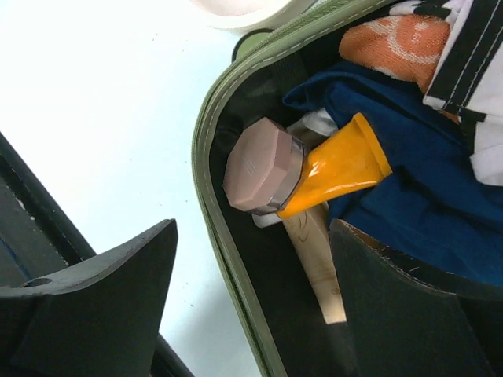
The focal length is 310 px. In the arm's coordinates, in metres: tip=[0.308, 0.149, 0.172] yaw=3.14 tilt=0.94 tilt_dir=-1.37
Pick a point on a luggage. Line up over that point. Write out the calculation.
Luggage: at (222, 236)
Where the gripper would land: (283, 214)
Gap right in the picture ≈ -0.035 m
Gap up in the picture ≈ -0.012 m
Picture right, in the arm's axes = (cos(yaw), sin(yaw)) = (cos(3.14), sin(3.14)) = (-1.000, 0.002)
Picture up, in the arm's axes = (-sin(yaw), cos(yaw)) = (-0.002, -1.000)
Move = gap right × picture right + gap up × picture up = -0.035 × (-1.000, 0.002) + (-0.012) × (-0.002, -1.000) = (0.035, 0.012) m
New position = tip + move = (0.308, 0.149) + (0.035, 0.012) = (0.343, 0.161) m
Distance to move = √(0.035² + 0.012²) = 0.037 m
Lined up before moving (within 0.02 m)? 0.037 ≥ 0.02, so no
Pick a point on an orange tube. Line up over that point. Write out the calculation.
Orange tube: at (334, 168)
Where the gripper would land: (283, 214)
Gap right in the picture ≈ 0.038 m
Gap up in the picture ≈ 0.032 m
Picture right, in the arm's axes = (cos(yaw), sin(yaw)) = (cos(3.14), sin(3.14)) = (-1.000, 0.002)
Picture up, in the arm's axes = (-sin(yaw), cos(yaw)) = (-0.002, -1.000)
Move = gap right × picture right + gap up × picture up = 0.038 × (-1.000, 0.002) + 0.032 × (-0.002, -1.000) = (-0.038, -0.032) m
New position = tip + move = (0.308, 0.149) + (-0.038, -0.032) = (0.270, 0.117) m
Distance to move = √((-0.038)² + (-0.032)²) = 0.050 m
Lined up before moving (within 0.02 m)? 0.050 ≥ 0.02, so no
